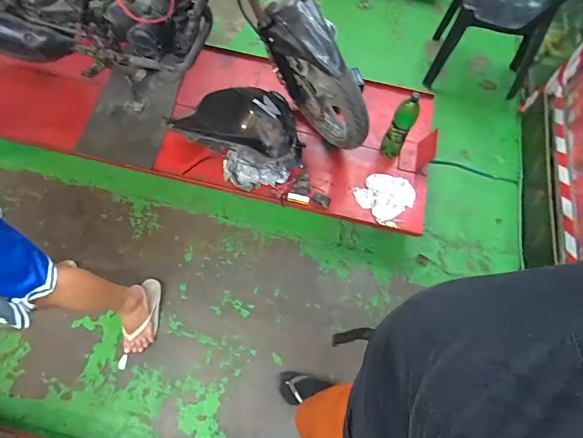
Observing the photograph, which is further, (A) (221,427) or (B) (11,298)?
(A) (221,427)

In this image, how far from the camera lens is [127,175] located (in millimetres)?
1543

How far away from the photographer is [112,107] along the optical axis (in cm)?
155.6

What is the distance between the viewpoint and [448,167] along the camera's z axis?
1713 millimetres

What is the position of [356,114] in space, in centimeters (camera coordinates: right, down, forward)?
(20.4, -32.8, 117.0)

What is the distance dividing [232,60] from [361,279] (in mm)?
1149

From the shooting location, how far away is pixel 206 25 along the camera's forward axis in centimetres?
127.1

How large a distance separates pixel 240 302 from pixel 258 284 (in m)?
0.10

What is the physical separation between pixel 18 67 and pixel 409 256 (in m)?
2.11

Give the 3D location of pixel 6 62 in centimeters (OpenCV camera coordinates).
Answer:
(-142.5, -78.1, 186.2)

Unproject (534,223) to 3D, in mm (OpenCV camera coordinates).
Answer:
(1068, 21, 1637)

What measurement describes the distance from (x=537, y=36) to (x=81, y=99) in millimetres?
2253

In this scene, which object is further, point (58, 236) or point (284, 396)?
point (58, 236)

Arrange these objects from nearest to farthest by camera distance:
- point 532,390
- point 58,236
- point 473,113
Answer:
point 532,390
point 58,236
point 473,113

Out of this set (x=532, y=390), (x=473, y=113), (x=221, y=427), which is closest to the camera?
(x=532, y=390)

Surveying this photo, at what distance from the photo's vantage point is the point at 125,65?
1371 mm

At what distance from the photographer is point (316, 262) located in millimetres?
1500

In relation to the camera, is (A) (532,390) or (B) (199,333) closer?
(A) (532,390)

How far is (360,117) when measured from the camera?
1176 mm

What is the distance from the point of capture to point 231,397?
1.31 meters

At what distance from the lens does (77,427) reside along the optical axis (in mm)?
1229

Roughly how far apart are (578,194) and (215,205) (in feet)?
4.54

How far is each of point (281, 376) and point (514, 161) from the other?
1.38m
